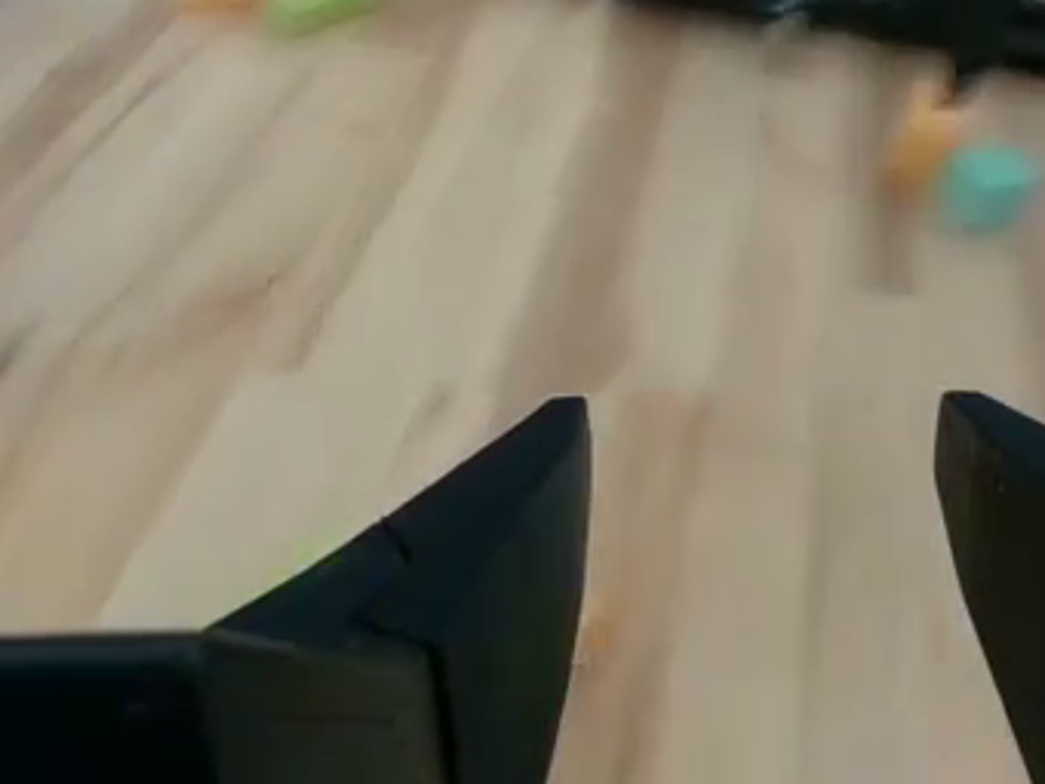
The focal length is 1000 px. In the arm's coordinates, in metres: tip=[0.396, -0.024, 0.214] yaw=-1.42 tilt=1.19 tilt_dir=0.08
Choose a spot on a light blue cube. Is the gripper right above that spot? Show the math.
Light blue cube: pixel (991, 176)
Where the gripper would land: below the picture
Offset right in the picture ≈ 0.177 m
Offset up in the picture ≈ 0.319 m
Picture right, in the arm's axes = (cos(yaw), sin(yaw)) = (cos(-1.42), sin(-1.42)) = (0.150, -0.989)
Picture up, in the arm's axes = (-sin(yaw), cos(yaw)) = (0.989, 0.150)
Move = offset right × picture right + offset up × picture up = 0.177 × (0.150, -0.989) + 0.319 × (0.989, 0.150) = (0.342, -0.127) m
New position = tip + move = (0.396, -0.024) + (0.342, -0.127) = (0.738, -0.151) m
Length of the move = √(0.342² + (-0.127)²) = 0.365 m
Lined up (within 0.02 m)? 0.365 ≥ 0.02, so no
